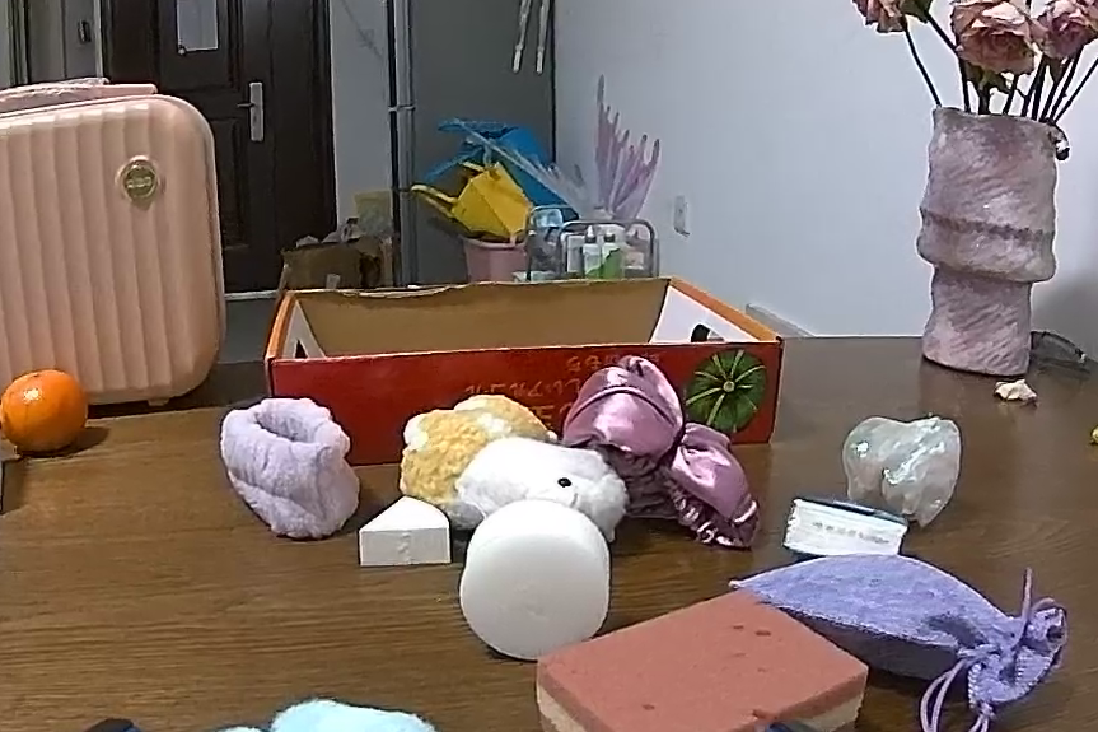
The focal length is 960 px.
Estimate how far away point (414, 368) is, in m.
0.57
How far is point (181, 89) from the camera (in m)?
4.50
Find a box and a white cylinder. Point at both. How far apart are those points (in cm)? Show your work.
Box: at (428, 363), depth ≈ 56.9 cm
White cylinder: at (533, 587), depth ≈ 37.2 cm
Gap in the image plane ≈ 12.4 cm
Depth gap = 56.9 - 37.2 = 19.7 cm
Total distance = sqrt(gap in the image plane^2 + depth gap^2) = sqrt(12.4^2 + 19.7^2) = 23.3 cm
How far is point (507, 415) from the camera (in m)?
0.52
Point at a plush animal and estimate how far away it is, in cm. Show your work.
Location: (484, 455)
Opposite edges: (403, 458), (615, 471)
Size in the image = sqrt((615 - 403)^2 + (471 - 458)^2) = 212 px
Physical size ≈ 10.8 cm
Distance from the camera = focal length * physical size / size in the image = 960 * 10.8 / 212 = 48.9 cm
